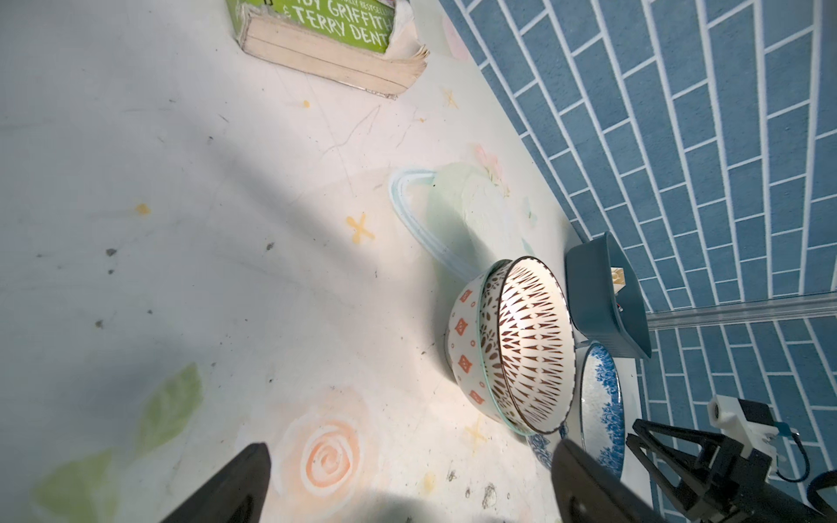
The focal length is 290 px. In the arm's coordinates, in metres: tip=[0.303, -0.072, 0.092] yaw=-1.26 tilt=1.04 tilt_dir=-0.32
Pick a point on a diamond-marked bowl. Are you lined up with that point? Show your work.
Diamond-marked bowl: pixel (464, 363)
Where the gripper would land, going straight down: (295, 421)
Offset right in the picture ≈ 0.090 m
Offset up in the picture ≈ 0.028 m
Picture right, in the arm's axes = (cos(yaw), sin(yaw)) = (cos(-1.26), sin(-1.26)) = (0.306, -0.952)
Picture up, in the arm's axes = (-sin(yaw), cos(yaw)) = (0.952, 0.306)
Move = offset right × picture right + offset up × picture up = 0.090 × (0.306, -0.952) + 0.028 × (0.952, 0.306) = (0.054, -0.077) m
New position = tip + move = (0.303, -0.072) + (0.054, -0.077) = (0.357, -0.149) m
Length of the move = √(0.054² + (-0.077)²) = 0.094 m
Lined up (within 0.02 m)? 0.094 ≥ 0.02, so no
